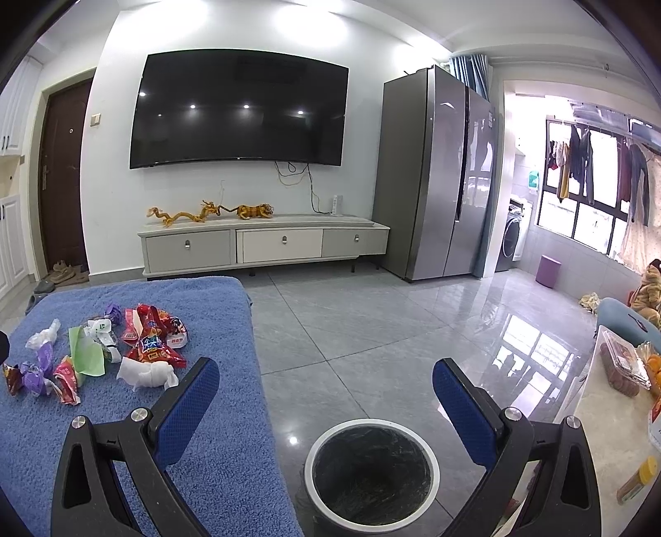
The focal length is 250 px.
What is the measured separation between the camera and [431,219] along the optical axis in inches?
67.96

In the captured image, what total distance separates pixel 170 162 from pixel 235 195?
1.795 ft

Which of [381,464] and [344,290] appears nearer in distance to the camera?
[381,464]

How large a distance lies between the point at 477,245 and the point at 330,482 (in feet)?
7.789

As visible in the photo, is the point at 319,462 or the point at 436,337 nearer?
the point at 319,462

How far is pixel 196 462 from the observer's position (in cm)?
17.1

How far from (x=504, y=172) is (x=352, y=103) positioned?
157.8 centimetres

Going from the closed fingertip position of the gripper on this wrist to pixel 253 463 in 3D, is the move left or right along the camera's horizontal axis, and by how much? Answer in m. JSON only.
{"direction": "left", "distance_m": 0.068}

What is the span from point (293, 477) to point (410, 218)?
1779mm

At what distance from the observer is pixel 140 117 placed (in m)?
1.045

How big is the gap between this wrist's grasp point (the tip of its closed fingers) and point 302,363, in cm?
92.9

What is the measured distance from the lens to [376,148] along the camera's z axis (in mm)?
1969

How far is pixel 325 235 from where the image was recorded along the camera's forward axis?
1.796 meters

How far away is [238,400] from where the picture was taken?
10.02 inches

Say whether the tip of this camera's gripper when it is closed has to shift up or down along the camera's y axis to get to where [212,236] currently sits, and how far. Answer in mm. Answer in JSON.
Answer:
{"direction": "up", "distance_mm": 359}

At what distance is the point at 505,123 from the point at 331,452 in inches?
110.90

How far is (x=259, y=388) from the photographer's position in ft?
0.920

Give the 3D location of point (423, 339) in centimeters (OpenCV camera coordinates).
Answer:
(50.5, 26.8, 123.5)

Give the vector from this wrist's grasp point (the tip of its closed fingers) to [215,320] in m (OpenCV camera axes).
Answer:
(-0.185, 0.017, 0.263)

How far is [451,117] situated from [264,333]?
196.4 centimetres

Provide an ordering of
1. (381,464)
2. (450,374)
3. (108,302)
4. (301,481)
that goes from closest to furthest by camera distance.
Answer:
(450,374)
(108,302)
(381,464)
(301,481)

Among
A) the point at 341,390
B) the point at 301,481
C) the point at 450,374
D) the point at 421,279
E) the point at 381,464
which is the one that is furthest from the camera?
the point at 421,279

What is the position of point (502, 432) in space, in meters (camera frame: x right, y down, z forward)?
(0.055, 0.045, 0.055)

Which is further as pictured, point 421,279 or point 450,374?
point 421,279

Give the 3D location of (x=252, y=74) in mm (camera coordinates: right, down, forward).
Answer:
(-513, -1488, 1250)

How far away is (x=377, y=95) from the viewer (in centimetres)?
174.2

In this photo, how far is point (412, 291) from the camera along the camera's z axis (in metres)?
1.812
